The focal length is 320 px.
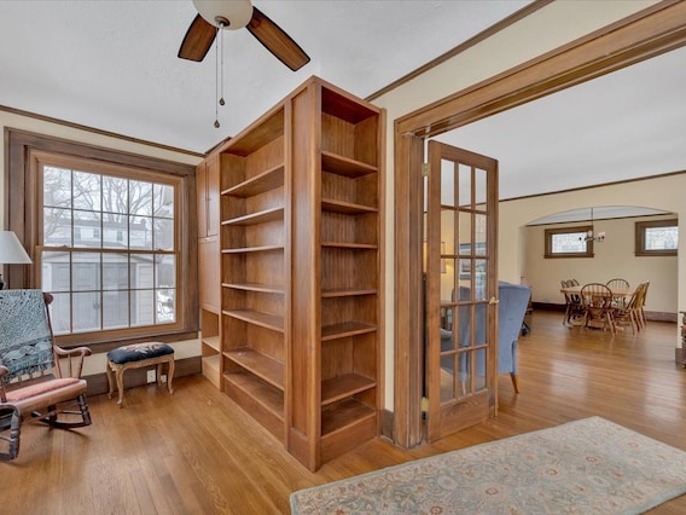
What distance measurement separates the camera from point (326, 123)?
8.02 ft

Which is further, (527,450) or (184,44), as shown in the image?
(527,450)

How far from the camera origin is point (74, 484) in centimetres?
187

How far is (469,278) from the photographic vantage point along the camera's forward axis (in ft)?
8.95

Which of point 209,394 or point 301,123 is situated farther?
point 209,394

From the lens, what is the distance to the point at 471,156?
8.79ft

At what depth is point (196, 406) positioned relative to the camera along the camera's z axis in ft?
9.64

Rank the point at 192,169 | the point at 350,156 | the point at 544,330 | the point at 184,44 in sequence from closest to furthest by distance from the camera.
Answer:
1. the point at 184,44
2. the point at 350,156
3. the point at 192,169
4. the point at 544,330

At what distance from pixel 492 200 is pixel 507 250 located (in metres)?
4.60

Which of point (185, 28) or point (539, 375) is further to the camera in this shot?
point (539, 375)

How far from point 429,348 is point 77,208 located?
363 cm

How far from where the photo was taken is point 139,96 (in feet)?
8.74

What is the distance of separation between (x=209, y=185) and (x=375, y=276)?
2.20 m

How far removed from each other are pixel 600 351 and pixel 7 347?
694 centimetres

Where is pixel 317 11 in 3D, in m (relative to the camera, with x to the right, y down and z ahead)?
(-0.15, -1.36, 1.77)

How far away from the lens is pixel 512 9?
1731 millimetres

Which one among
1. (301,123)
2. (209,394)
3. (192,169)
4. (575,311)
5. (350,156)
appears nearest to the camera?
(301,123)

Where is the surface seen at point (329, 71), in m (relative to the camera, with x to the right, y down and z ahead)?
(-0.10, -1.34, 2.32)

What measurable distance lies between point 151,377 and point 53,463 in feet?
4.54

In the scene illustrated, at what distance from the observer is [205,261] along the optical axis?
144 inches

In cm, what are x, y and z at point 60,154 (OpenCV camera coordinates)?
(-273, -100, 303)

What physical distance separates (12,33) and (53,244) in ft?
6.17

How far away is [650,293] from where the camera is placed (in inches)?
304
